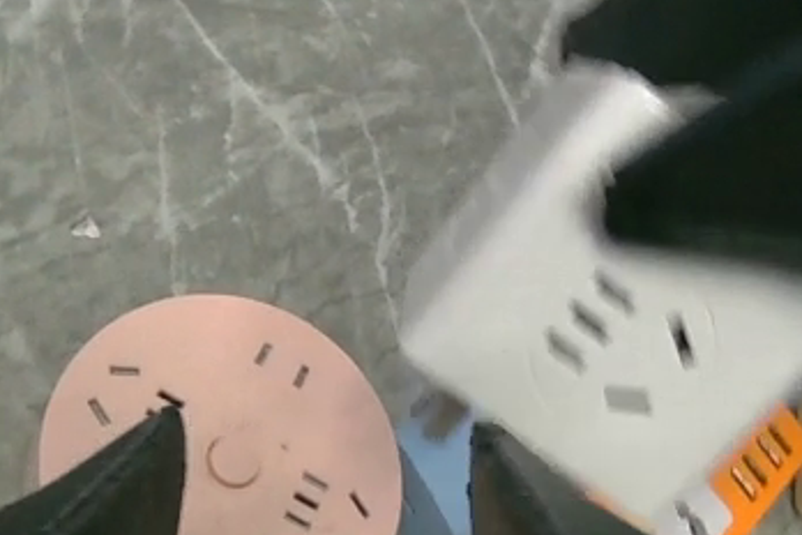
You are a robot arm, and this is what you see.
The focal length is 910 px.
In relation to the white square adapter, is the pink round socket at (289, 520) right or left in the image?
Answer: left
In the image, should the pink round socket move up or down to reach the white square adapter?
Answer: up
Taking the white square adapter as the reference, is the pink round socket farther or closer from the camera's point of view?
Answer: farther
